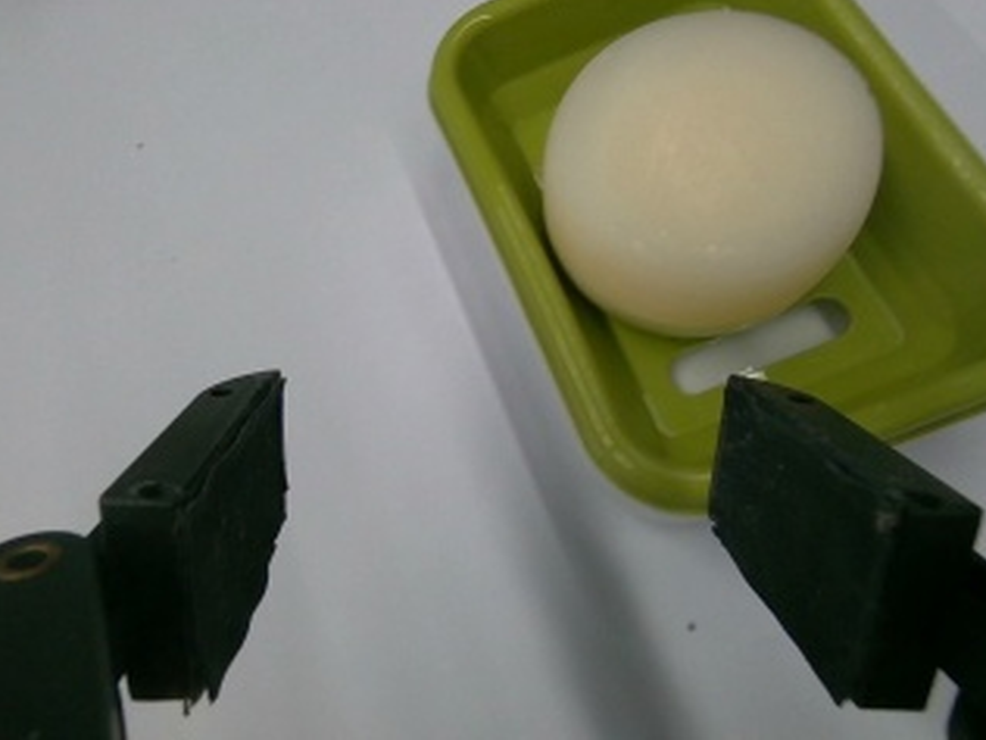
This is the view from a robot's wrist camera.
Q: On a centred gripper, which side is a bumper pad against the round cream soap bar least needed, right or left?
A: left
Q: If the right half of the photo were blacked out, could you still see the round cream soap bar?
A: no
